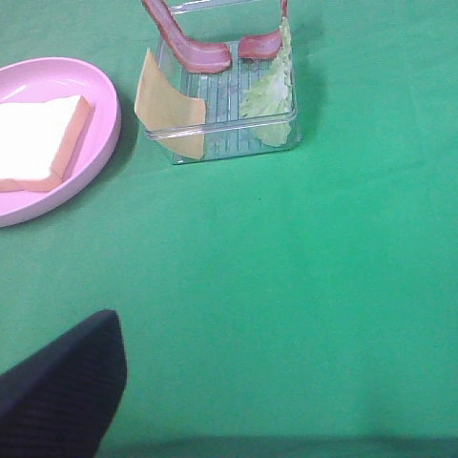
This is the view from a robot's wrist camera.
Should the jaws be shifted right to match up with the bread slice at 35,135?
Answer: No
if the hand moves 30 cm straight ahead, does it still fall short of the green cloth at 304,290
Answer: No
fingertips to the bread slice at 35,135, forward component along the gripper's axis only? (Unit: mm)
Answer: 350
